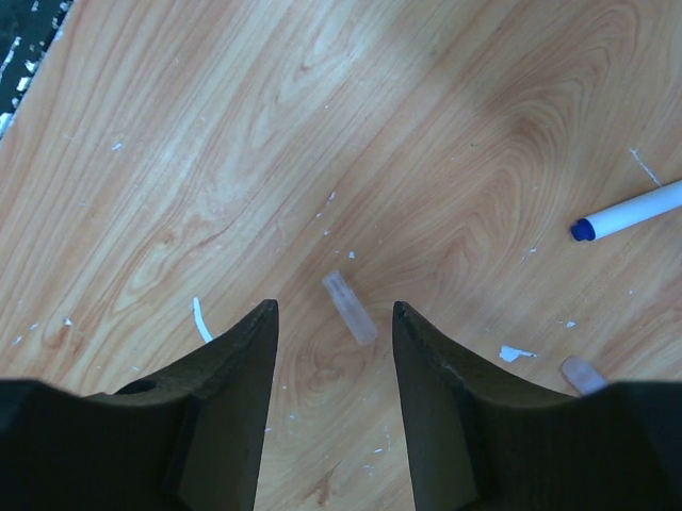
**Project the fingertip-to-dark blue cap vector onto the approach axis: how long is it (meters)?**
0.032 m

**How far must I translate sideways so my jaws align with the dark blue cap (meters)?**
right: 0.105 m

